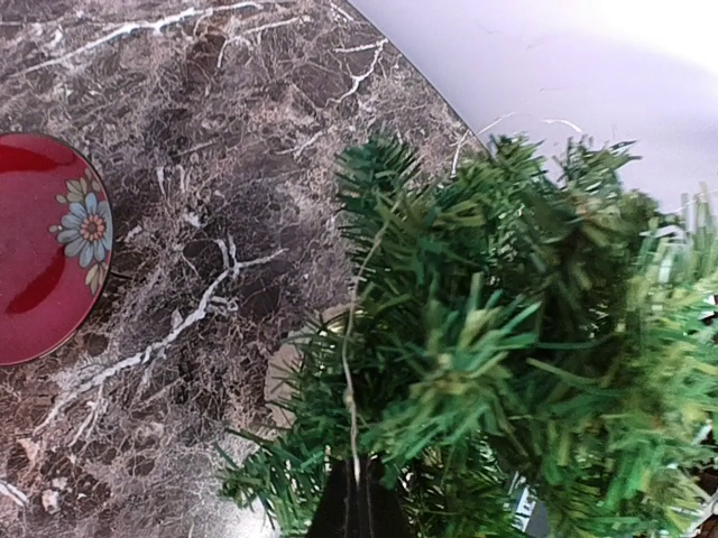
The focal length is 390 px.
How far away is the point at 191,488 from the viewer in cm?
21.5

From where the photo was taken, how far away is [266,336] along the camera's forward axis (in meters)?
0.277

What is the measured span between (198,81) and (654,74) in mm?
566

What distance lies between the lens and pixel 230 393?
9.85 inches

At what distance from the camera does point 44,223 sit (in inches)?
7.81

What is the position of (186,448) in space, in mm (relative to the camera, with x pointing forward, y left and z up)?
(222, 108, -119)

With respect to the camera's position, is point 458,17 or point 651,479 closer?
point 651,479

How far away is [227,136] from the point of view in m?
0.300

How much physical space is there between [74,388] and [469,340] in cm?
23.7

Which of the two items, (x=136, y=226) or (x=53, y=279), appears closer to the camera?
(x=53, y=279)

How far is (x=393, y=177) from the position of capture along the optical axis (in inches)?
6.54

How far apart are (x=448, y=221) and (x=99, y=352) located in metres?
0.223

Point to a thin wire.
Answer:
(348, 371)

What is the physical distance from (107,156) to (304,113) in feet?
0.622

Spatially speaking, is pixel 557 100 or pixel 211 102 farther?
pixel 557 100

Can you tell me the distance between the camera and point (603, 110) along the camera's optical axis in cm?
44.7

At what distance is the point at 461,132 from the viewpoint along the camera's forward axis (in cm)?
49.8

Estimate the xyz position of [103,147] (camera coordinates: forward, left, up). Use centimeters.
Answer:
(23.9, 18.5, 9.2)
